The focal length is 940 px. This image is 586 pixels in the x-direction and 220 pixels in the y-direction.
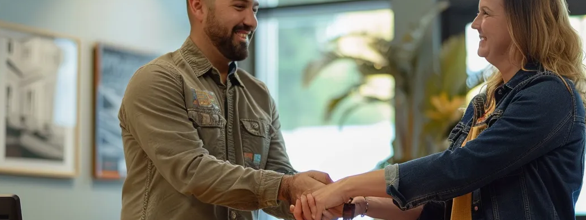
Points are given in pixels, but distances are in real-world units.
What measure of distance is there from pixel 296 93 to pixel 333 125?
39cm

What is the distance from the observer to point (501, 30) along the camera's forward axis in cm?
200

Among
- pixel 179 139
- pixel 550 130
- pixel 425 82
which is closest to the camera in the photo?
pixel 550 130

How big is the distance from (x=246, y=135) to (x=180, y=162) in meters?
0.32

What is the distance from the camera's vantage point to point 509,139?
1835mm

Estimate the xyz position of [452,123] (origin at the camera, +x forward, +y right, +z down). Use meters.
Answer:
(5.69, 0.95, 0.08)

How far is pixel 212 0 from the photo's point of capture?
8.61 ft

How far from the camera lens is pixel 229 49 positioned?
8.51ft

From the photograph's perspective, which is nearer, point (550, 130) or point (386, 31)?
point (550, 130)

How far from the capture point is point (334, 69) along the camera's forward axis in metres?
6.82

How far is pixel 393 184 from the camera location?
1.95 meters

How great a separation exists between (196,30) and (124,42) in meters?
3.26

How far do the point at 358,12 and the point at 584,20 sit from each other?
1.58 metres

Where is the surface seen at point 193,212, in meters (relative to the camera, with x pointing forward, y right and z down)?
(2.37, -0.25, 0.26)

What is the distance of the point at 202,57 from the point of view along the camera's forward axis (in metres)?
2.58

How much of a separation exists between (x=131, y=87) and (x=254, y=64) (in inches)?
181

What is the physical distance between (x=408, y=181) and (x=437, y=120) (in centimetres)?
383

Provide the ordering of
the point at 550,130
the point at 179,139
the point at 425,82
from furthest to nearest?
the point at 425,82
the point at 179,139
the point at 550,130

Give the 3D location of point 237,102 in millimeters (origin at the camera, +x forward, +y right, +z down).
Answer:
(2571, -151, -21)

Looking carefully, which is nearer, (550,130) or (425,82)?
(550,130)

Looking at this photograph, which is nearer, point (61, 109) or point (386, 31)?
point (61, 109)

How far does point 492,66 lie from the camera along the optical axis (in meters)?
2.23
